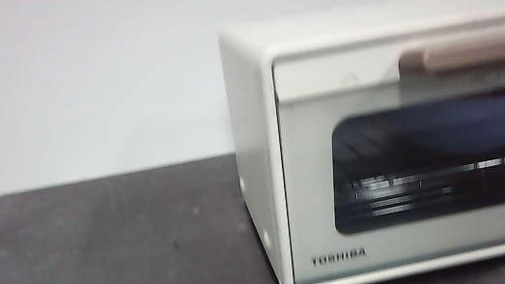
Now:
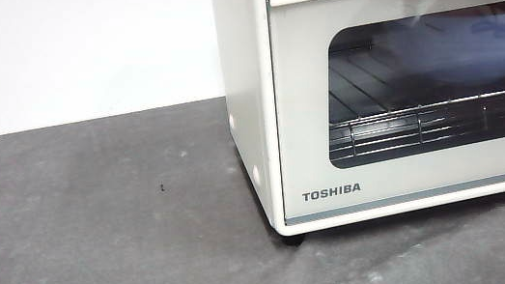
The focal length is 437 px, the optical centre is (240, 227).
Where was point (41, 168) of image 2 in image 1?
[60, 225]
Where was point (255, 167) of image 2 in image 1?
[265, 230]
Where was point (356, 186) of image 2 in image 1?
[362, 251]
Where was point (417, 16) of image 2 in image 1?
[413, 106]
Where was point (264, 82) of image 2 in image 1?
[273, 161]
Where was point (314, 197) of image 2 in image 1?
[321, 261]
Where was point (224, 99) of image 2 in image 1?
[234, 158]
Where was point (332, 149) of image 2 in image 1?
[338, 218]
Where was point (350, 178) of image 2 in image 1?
[355, 243]
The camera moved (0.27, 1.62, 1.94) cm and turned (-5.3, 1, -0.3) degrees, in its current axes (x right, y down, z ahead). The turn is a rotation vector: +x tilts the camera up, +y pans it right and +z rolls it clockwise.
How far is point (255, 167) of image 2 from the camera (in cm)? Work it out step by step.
In image 1: (265, 230)
Lens distortion: small
Without the rotation = (265, 230) rotated by (5.3, -1, 0.3) degrees = (258, 190)
Shift in y = 190 − 167 = 23 px
Pixels from centre = 190 − 227 = -37 px
Depth = (focal length × move down − pixels from centre × move ahead) / shift = (437 × 1.62 − (-37) × 1.94) / 23 = (707.94 − (-71.78)) / 23 = 779.72 / 23 = 33.9 cm
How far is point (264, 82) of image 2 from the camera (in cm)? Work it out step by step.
In image 1: (273, 161)
Lens distortion: small
Without the rotation = (273, 161) rotated by (5.3, -1, 0.3) degrees = (266, 119)
Shift in y = 119 − 82 = 37 px
Pixels from centre = 119 − 227 = -108 px
Depth = (focal length × move down − pixels from centre × move ahead) / shift = (437 × 1.62 − (-108) × 1.94) / 37 = (707.94 − (-209.52)) / 37 = 917.46 / 37 = 24.8 cm
